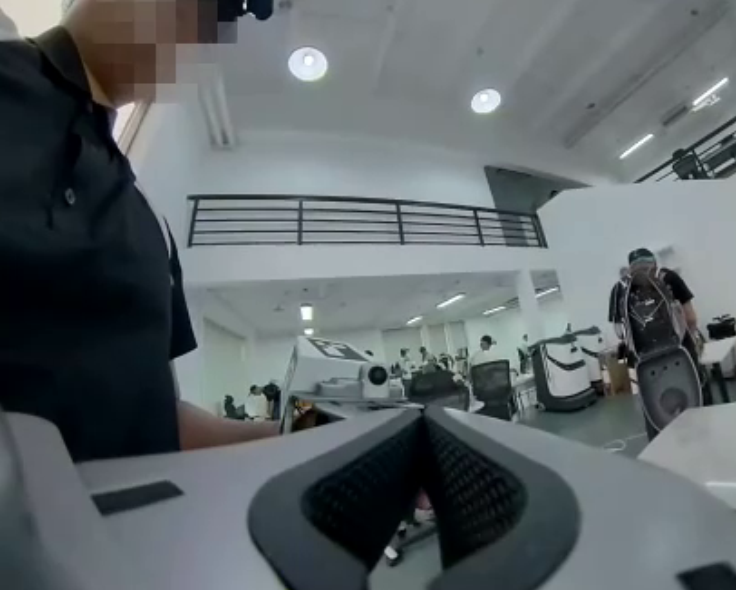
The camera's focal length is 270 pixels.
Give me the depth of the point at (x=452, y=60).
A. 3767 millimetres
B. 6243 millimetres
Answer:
A
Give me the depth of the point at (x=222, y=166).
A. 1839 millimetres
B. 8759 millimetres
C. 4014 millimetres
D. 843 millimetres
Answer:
C
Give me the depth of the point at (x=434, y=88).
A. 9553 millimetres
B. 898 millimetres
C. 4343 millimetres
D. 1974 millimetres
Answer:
C
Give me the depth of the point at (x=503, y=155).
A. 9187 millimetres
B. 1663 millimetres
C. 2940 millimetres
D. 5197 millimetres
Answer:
D
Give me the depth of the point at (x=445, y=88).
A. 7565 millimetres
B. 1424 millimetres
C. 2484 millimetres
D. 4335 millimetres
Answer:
D
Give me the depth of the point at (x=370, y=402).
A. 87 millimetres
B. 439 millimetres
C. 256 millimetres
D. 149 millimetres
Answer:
C
